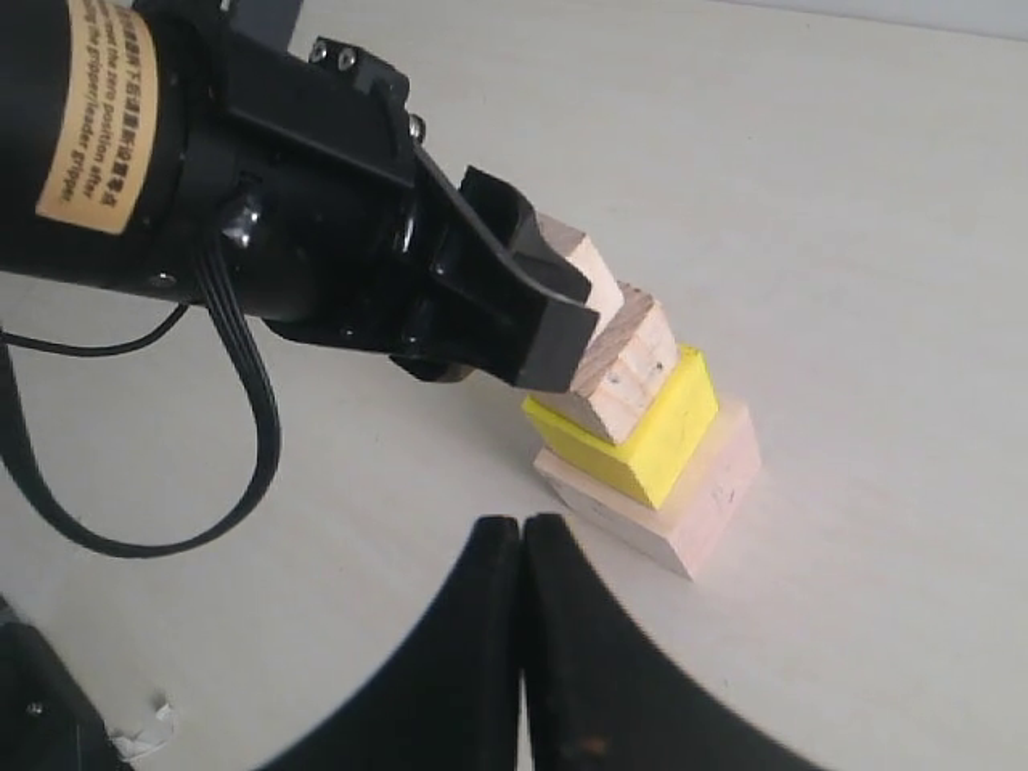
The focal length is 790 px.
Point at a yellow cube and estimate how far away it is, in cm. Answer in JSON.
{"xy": [644, 466], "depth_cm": 35.0}
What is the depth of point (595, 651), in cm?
7.9
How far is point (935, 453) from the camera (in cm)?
42.3
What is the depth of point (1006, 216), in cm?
47.7
